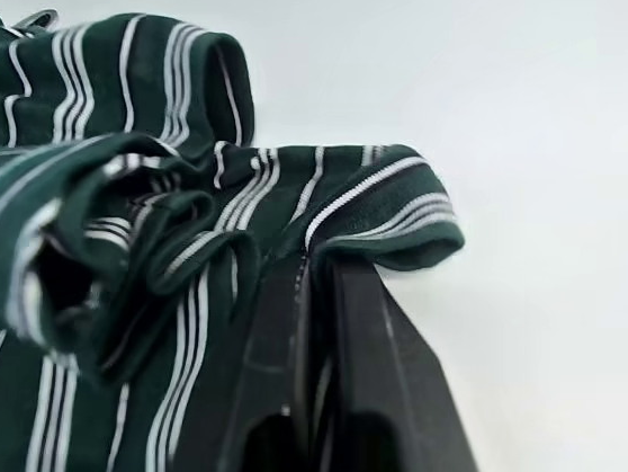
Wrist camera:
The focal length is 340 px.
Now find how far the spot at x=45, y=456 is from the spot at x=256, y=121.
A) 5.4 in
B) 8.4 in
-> A
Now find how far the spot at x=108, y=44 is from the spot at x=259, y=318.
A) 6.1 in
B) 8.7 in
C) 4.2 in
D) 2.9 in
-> A
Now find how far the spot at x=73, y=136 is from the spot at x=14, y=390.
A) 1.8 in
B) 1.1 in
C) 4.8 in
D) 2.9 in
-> C
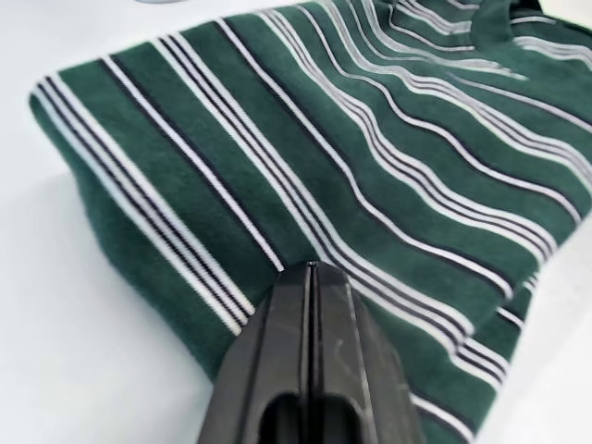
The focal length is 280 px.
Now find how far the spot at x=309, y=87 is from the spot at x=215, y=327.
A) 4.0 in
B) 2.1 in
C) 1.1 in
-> A
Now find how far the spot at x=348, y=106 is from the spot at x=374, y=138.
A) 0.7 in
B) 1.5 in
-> A
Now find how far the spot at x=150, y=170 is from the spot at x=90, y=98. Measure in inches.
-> 1.2 in
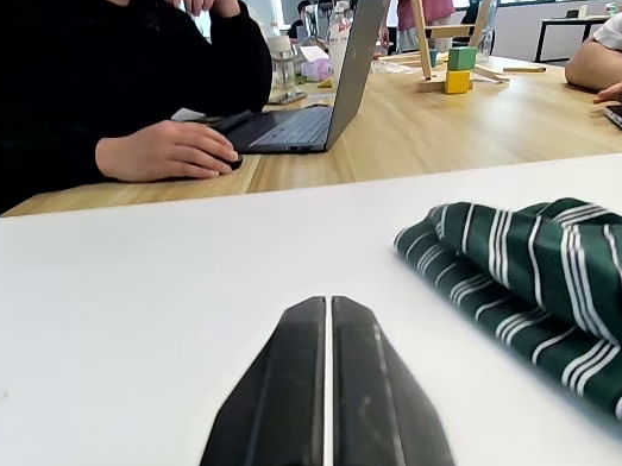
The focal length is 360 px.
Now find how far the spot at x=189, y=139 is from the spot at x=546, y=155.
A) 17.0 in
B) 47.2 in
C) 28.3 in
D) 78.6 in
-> A
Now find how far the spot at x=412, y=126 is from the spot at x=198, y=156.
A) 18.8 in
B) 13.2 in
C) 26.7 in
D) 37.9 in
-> B
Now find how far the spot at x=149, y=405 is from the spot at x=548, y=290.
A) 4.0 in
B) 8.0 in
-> B
